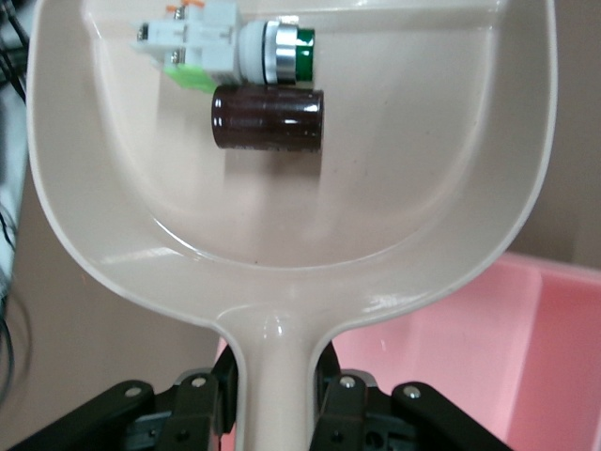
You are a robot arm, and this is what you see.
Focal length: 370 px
> Depth to the dark cylinder seen at (268, 117), please.
18.3 centimetres
> What depth would a depth sensor at the camera report for the white-grey block seen at (202, 47)?
17.6 centimetres
> distance the white-grey block seen at (202, 47) and the dark cylinder seen at (268, 117)
4.6 centimetres
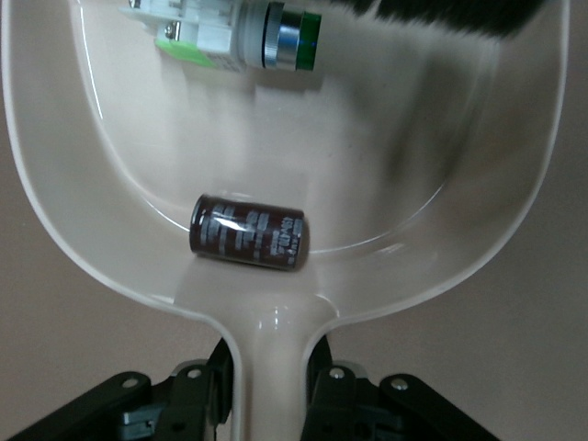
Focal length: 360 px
> Depth to the white-grey block seen at (225, 33), please.
15.6 centimetres
> What depth would a depth sensor at the camera report for the dark cylinder seen at (248, 231)?
17.4 centimetres
> distance the dark cylinder seen at (248, 231) and the white-grey block seen at (225, 33)
9.0 centimetres
